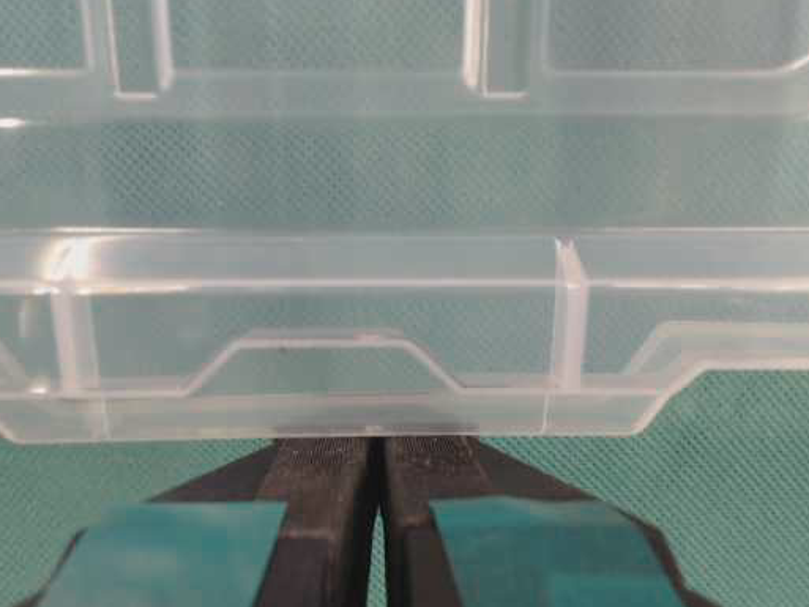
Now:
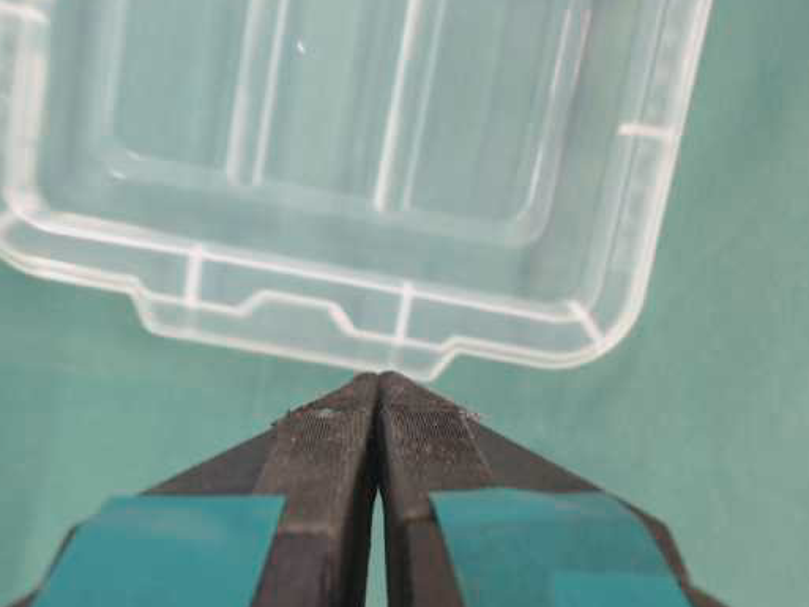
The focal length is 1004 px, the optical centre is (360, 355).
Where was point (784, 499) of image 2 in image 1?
out of view
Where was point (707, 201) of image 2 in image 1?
out of view
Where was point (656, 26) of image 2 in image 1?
out of view
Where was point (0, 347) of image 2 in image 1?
out of view
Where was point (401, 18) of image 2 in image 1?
out of view
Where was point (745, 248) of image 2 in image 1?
out of view
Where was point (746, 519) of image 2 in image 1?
out of view
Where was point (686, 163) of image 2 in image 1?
out of view
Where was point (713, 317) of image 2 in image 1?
out of view
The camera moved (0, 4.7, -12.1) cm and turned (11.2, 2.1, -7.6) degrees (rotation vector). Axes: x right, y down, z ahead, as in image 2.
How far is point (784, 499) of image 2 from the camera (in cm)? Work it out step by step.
In image 1: out of view, so can't triangulate
Depth ≈ 31.9 cm
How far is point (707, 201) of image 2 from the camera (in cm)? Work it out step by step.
In image 1: out of view, so can't triangulate
Depth ≈ 30.3 cm
